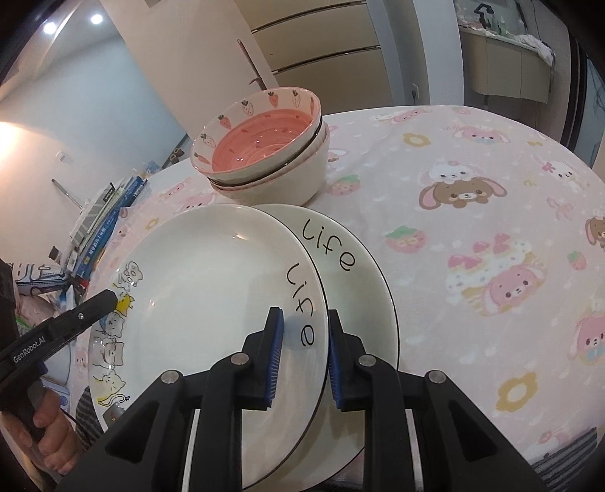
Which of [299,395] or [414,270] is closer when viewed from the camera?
[299,395]

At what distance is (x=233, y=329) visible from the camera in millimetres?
151

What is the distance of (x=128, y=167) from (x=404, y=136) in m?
3.016

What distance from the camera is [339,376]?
2.87 inches

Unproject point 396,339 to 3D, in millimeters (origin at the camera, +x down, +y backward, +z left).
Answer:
(38, -94, -42)

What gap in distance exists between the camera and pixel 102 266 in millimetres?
343

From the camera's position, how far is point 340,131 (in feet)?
0.941

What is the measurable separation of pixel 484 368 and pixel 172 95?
6.635ft

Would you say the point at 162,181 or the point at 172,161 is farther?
the point at 172,161

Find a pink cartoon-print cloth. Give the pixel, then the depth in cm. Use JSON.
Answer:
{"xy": [473, 189], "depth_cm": 17.0}

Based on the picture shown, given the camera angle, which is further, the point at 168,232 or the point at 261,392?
the point at 168,232

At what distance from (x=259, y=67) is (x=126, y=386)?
145.2 centimetres

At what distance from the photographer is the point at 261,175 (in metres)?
0.159

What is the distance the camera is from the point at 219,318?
15.8 centimetres

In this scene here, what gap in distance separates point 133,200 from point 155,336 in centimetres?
46.9

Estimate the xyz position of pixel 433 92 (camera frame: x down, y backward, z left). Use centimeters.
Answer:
(-88.5, -88.0, -71.0)

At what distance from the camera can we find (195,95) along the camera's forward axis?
1263 millimetres

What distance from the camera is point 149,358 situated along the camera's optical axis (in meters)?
0.148
